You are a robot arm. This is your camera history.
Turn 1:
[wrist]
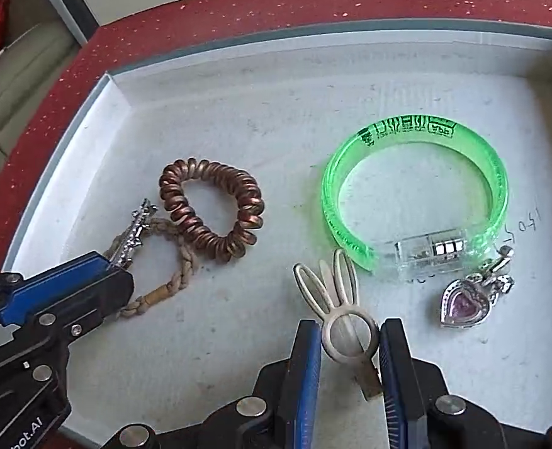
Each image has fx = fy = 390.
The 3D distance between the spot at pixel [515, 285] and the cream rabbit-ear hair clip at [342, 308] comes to 3 inches.
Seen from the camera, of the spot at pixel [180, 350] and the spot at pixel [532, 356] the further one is the spot at pixel [180, 350].
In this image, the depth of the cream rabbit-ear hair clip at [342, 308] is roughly 5 inches.
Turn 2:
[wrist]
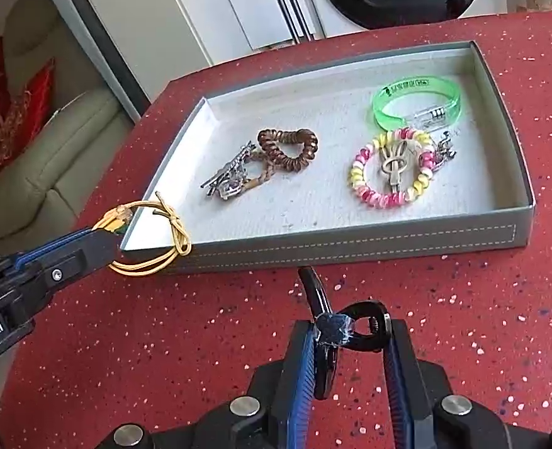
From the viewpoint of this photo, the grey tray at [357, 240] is 9 inches away.
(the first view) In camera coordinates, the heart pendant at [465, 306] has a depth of 5 inches.
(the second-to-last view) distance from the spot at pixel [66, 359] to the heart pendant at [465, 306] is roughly 6 inches
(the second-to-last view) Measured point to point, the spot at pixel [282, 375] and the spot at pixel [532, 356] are 4 inches apart.
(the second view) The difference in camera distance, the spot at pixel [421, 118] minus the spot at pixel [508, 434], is 9 inches.
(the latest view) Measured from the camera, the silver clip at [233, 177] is 13 inches away.
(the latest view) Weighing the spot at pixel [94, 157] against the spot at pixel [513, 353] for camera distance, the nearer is the spot at pixel [513, 353].
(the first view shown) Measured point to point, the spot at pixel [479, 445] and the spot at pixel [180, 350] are 5 inches apart.
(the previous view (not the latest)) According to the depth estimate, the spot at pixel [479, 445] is 2 inches from the camera.
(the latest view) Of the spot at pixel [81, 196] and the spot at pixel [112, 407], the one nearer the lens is the spot at pixel [112, 407].
